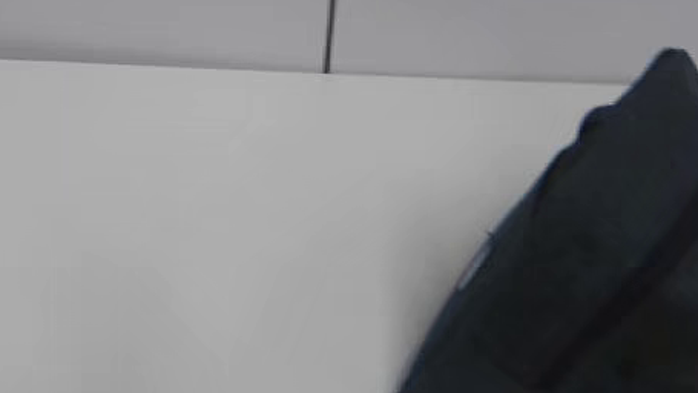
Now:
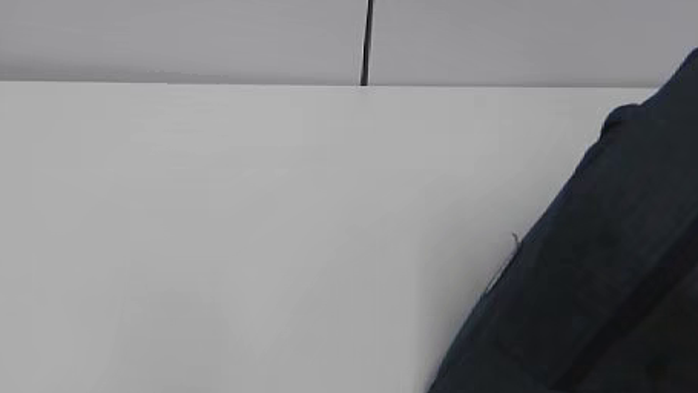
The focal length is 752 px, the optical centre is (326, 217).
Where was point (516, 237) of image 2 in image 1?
[490, 234]
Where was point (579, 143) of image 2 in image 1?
[542, 138]
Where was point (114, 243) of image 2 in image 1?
[72, 233]
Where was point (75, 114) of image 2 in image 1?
[28, 95]
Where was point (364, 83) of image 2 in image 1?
[328, 70]
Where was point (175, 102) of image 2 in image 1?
[134, 85]
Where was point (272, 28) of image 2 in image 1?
[236, 11]
